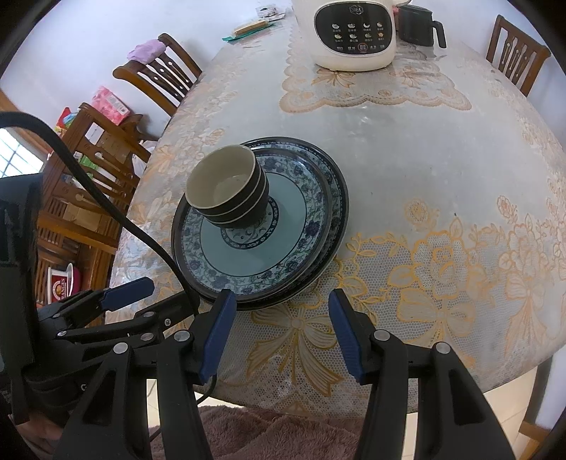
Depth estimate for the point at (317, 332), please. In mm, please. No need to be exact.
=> ~153 mm.
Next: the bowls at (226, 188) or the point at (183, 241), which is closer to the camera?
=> The bowls at (226, 188).
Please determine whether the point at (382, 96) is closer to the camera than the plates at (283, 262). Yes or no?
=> No.
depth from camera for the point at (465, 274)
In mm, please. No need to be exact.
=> ~130 mm.
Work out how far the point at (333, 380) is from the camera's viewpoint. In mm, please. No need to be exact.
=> ~135 mm.
